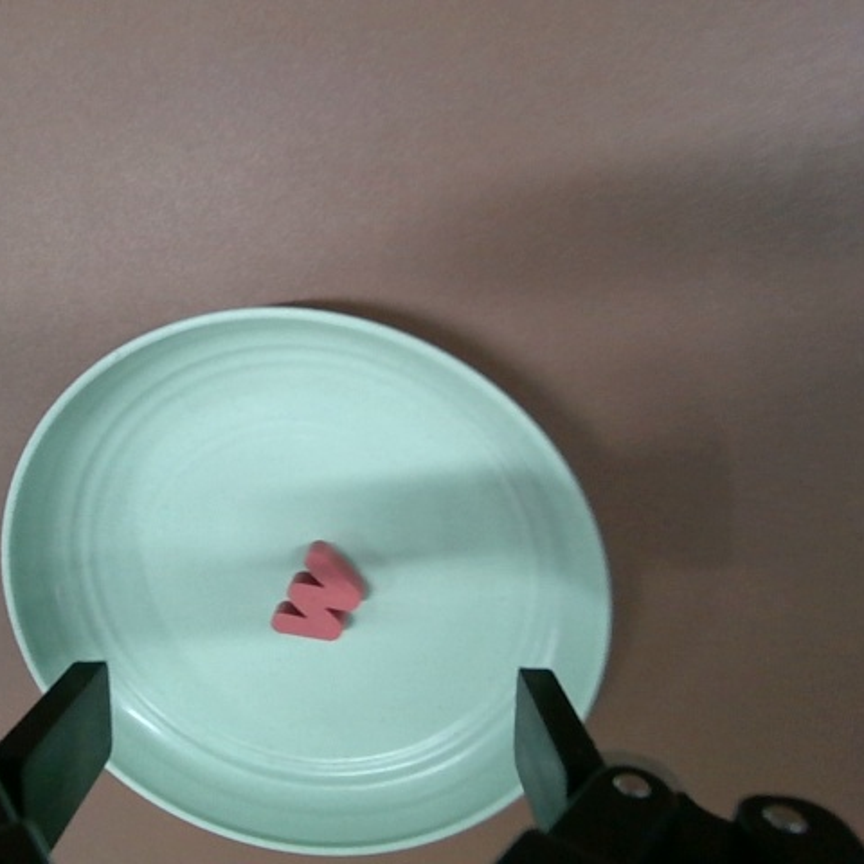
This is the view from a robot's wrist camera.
Teleop here, how wide is the red lowercase letter so I can set the jaws in mm? Digits only.
23
Tell me the distance from the camera to the green plate. Use mm. Digits only.
241
